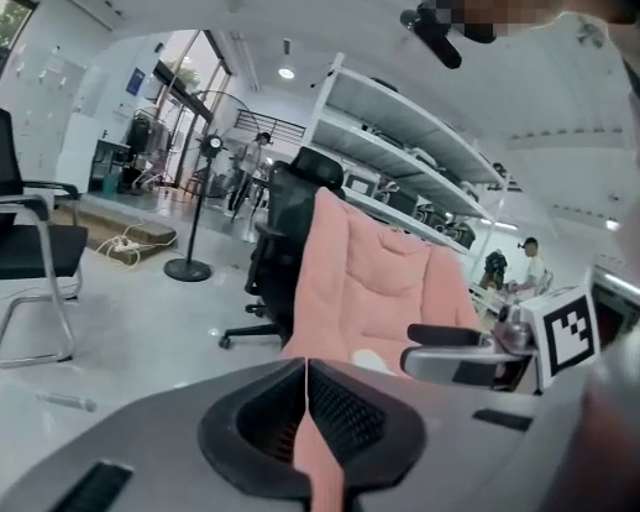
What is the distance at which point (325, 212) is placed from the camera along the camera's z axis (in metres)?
0.493

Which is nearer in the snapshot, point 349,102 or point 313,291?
point 313,291

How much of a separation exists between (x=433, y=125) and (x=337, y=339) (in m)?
1.845

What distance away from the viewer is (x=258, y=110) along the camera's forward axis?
20.686ft

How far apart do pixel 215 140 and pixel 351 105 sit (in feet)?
4.113

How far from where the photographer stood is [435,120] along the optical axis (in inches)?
48.54

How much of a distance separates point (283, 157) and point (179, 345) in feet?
24.519

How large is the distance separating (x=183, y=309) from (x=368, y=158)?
1.968m

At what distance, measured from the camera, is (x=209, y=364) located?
2.409ft

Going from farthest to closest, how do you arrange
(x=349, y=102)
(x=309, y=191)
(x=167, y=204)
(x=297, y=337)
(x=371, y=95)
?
(x=167, y=204) → (x=349, y=102) → (x=371, y=95) → (x=309, y=191) → (x=297, y=337)

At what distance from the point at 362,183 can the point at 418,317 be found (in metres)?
1.203

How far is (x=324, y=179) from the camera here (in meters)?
1.117

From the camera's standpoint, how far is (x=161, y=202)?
2.337 metres

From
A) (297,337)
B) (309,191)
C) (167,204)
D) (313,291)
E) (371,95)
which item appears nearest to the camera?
(297,337)

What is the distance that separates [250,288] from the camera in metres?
0.799

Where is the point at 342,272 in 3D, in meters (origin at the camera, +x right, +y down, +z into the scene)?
(0.061, 0.044, 0.493)

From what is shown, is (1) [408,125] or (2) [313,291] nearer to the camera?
(2) [313,291]

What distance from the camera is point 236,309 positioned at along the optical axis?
124.6 centimetres

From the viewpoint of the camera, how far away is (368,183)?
1.501 meters

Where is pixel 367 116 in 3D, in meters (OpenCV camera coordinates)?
(0.487, -1.383, 1.614)

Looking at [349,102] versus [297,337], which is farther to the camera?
[349,102]

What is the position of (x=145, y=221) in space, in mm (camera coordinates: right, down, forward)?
(-1917, -404, 1566)

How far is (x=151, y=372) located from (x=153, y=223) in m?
1.804
